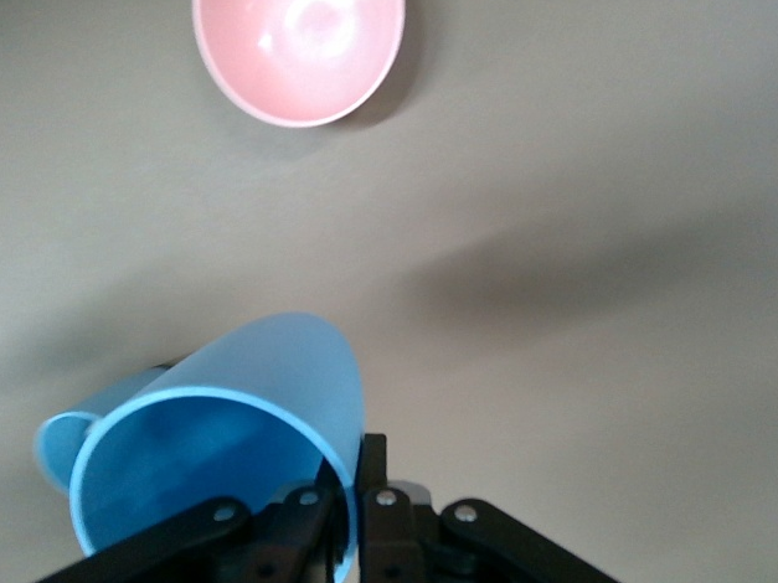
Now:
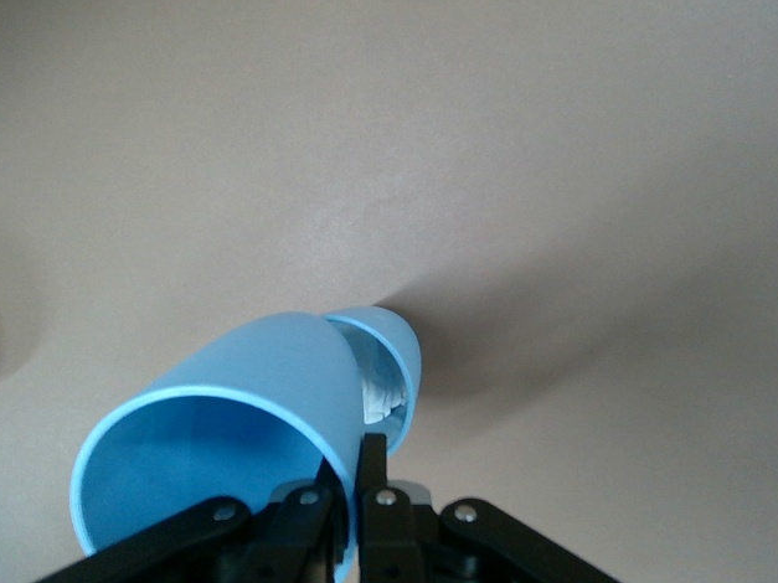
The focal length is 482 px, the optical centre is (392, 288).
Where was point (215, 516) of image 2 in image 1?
on the gripper
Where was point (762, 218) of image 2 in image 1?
[419, 374]
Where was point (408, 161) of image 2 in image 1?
[193, 275]
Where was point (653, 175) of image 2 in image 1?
[357, 330]
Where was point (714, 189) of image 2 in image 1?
[394, 348]
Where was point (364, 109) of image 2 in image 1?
[164, 228]
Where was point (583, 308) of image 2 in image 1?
hidden
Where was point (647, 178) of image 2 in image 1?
[353, 330]
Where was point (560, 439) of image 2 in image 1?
hidden
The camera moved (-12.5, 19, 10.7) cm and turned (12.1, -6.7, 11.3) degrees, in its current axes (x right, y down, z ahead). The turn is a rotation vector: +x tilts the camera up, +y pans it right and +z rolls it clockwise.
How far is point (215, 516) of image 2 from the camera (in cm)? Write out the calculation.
Same point in image 1: it moves with the camera, so can't triangulate
Depth ≈ 10.8 cm
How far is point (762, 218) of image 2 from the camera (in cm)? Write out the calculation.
Same point in image 1: (419, 374)
Lens distortion: small
Corrected for the turn = (419, 374) rotated by (-12.1, 6.7, -11.3) degrees = (508, 473)
Shift in y = 473 − 218 = 255 px
Pixels from centre = 473 − 288 = 185 px
Depth = (focal length × move down − pixels from centre × move ahead) ÷ shift = (482 × 19 − 185 × 10.7) ÷ 255 = (9158 − 1979.5) ÷ 255 = 7178.5 ÷ 255 = 28.2 cm
